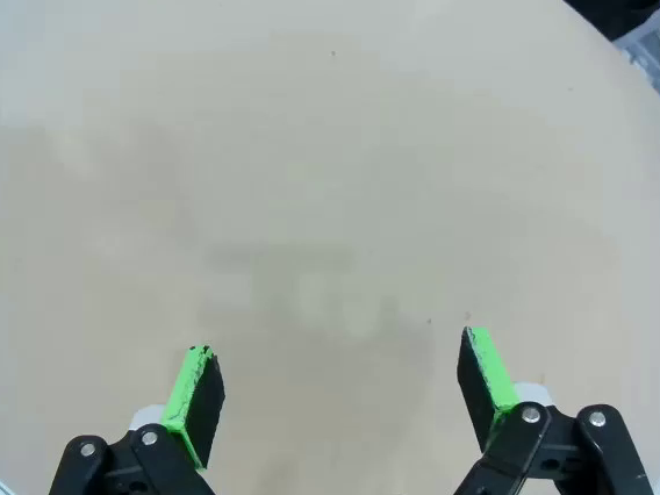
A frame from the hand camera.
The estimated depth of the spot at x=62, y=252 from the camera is 25.4 cm.
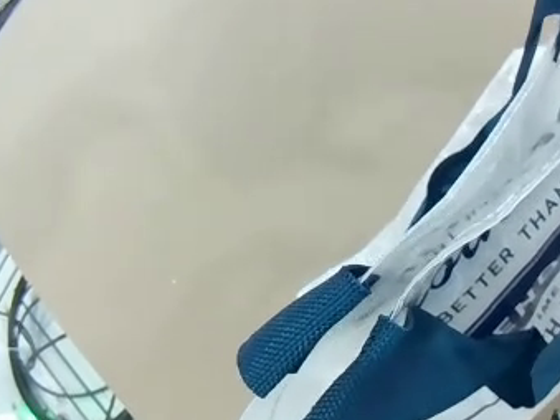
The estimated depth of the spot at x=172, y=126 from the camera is 51.3 cm.
